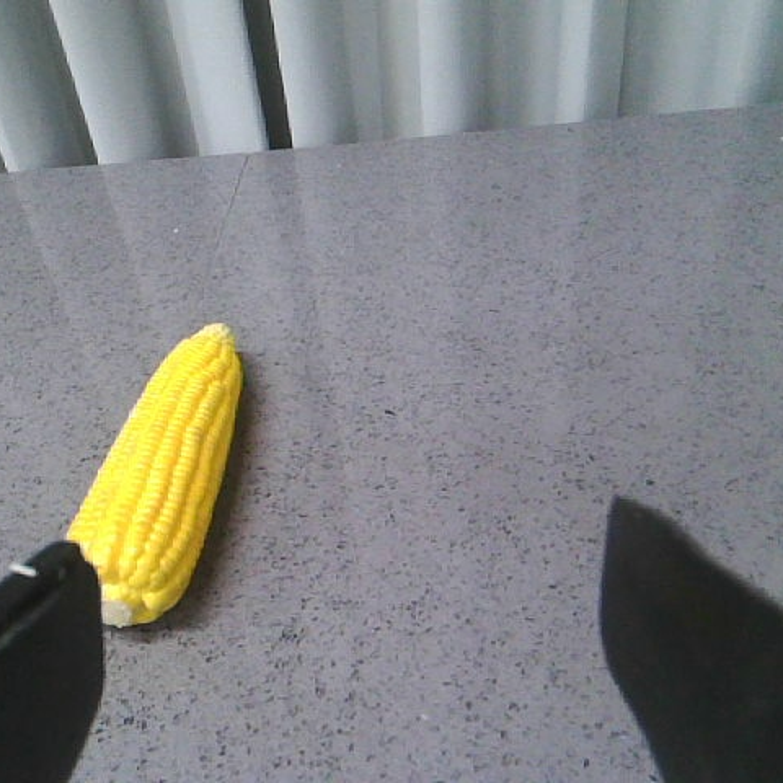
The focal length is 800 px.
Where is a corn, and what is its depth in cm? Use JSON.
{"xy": [141, 522], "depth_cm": 30.4}
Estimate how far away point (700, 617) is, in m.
0.089
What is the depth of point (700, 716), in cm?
9.0
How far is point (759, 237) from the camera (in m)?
0.498
